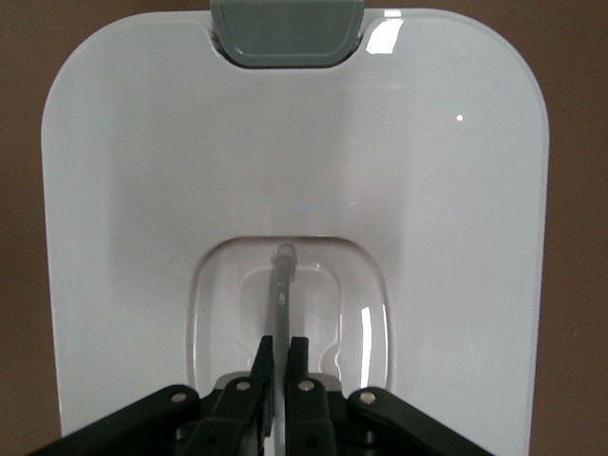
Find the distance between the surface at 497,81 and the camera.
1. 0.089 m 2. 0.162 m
2
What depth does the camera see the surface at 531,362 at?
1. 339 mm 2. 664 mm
1
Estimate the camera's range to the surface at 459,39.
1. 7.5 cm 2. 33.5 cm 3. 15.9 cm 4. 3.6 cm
3
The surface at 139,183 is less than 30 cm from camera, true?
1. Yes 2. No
1
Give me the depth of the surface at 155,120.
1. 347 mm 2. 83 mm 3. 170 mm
3
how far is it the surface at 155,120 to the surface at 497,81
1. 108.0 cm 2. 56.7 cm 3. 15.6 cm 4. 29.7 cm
3
